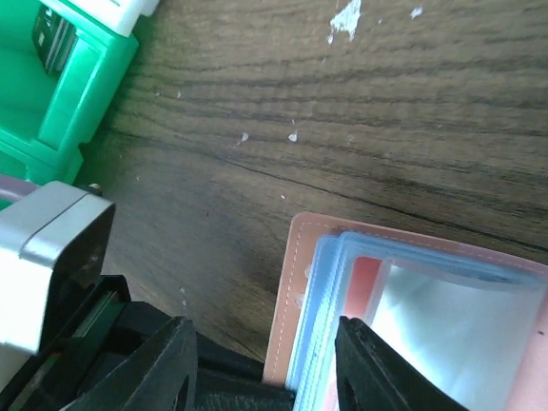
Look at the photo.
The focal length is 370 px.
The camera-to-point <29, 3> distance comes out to 335 mm.
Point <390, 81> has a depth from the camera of 155 mm.
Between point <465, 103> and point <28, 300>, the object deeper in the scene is point <465, 103>.
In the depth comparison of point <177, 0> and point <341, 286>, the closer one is point <341, 286>.
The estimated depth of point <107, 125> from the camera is 303 mm.
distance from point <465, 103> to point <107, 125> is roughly 269 mm
